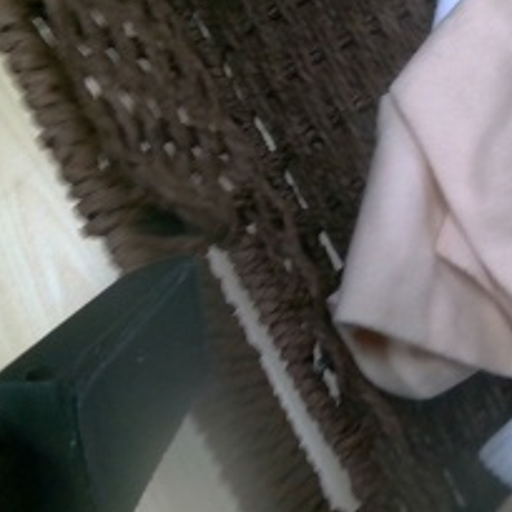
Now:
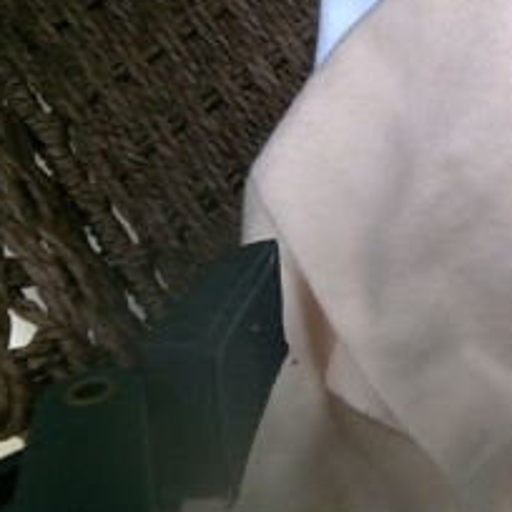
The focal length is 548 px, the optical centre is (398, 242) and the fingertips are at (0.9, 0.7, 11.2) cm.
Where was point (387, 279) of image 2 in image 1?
[493, 172]
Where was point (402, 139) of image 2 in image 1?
out of view
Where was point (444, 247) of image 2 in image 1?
out of view
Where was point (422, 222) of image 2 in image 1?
out of view
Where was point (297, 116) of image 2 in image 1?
[432, 48]
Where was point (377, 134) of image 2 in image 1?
[493, 65]
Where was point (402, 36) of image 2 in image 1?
out of view
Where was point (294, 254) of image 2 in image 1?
[423, 148]
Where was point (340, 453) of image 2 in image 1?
[441, 299]
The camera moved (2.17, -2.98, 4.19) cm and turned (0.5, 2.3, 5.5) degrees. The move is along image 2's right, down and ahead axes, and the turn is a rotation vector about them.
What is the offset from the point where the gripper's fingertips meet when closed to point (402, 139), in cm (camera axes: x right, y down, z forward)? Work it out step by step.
Same point in image 1: out of view, so can't triangulate
Depth ≈ 12.2 cm
Right of the camera = (x − centre x) × depth / focal length = (402 − 398) × 12.2 / 548 = 0.1 cm
Down from the camera = (y − centre y) × depth / focal length = (139 − 242) × 12.2 / 548 = -2.3 cm
From the fingertips = (right, down, depth) − fingertips = (0.1, -2.3, 12.2) − (0.9, 0.7, 11.2) = (-0.8, -3.0, 1.0) cm
If I closed now, would that point be between the fingertips? no
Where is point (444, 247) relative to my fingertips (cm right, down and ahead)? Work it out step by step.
Same point in image 1: out of view, so can't triangulate
Depth ≈ 11.9 cm
Right of the camera = (x − centre x) × depth / focal length = (444 − 398) × 11.9 / 548 = 1.0 cm
Down from the camera = (y − centre y) × depth / focal length = (247 − 242) × 11.9 / 548 = 0.1 cm
From the fingertips = (right, down, depth) − fingertips = (1.0, 0.1, 11.9) − (0.9, 0.7, 11.2) = (0.1, -0.6, 0.7) cm
If I closed now, would that point be between the fingertips? maybe
